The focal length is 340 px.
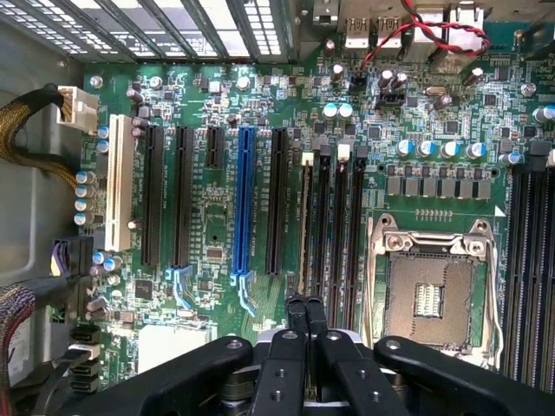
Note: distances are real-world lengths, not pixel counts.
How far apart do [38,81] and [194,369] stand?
0.204 metres

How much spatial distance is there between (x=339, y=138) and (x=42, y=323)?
223mm

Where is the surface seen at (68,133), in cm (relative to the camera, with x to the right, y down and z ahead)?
(-13.7, -5.1, 22.3)

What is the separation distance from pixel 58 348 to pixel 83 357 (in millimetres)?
23

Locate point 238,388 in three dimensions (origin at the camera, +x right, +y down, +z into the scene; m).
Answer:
(-0.011, 0.051, 0.097)

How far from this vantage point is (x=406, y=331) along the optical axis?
0.206 meters

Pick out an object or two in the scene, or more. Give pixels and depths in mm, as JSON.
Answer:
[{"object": "motherboard", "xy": [217, 217], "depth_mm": 220}, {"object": "CPU socket", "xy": [432, 299], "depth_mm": 205}]

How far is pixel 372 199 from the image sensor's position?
0.209m

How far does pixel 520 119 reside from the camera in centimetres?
19.9

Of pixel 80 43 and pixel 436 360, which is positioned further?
pixel 80 43

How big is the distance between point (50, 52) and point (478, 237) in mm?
281

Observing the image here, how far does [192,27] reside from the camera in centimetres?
17.7

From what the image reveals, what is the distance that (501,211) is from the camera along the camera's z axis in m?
0.201

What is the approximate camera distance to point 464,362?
91 millimetres

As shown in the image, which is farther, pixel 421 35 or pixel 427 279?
pixel 427 279

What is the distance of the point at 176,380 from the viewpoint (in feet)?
0.274

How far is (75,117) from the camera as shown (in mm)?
204

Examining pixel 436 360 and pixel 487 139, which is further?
pixel 487 139
